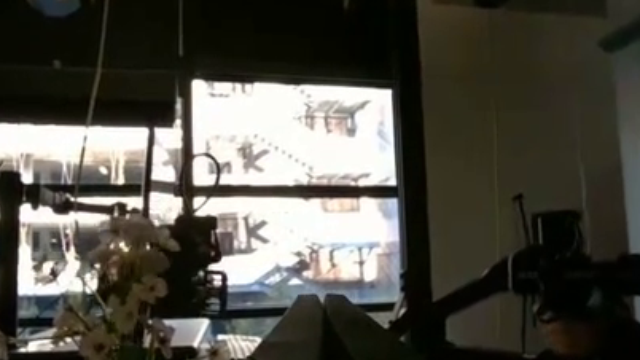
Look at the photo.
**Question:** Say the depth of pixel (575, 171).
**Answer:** About 119.8 in.

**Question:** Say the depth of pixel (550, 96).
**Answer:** About 121.1 in.

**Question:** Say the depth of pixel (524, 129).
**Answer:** About 119.5 in.

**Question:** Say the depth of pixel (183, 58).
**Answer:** About 92.8 in.

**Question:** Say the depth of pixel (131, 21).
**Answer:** About 90.8 in.

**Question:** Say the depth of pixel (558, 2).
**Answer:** About 123.2 in.

